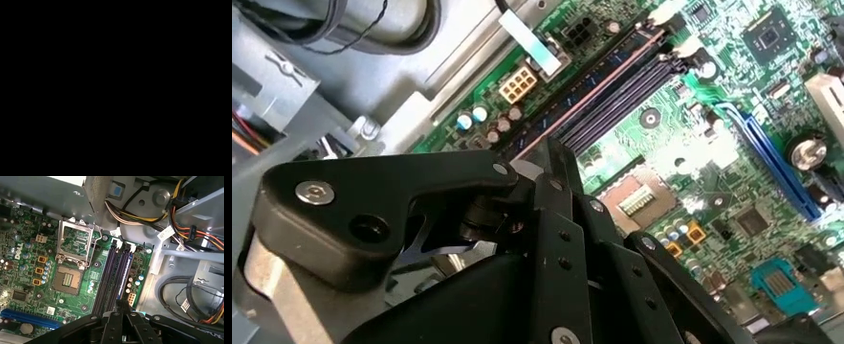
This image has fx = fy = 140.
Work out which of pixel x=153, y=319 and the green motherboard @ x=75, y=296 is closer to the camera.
pixel x=153, y=319
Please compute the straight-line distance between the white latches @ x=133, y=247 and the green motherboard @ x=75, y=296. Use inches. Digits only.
4.8
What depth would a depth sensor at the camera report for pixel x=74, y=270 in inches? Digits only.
8.5
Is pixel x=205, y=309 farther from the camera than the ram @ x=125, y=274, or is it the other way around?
pixel x=205, y=309
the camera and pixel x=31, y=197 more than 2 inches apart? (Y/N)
Y.
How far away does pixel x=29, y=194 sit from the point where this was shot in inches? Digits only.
5.2
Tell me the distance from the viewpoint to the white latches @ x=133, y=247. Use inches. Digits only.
7.9
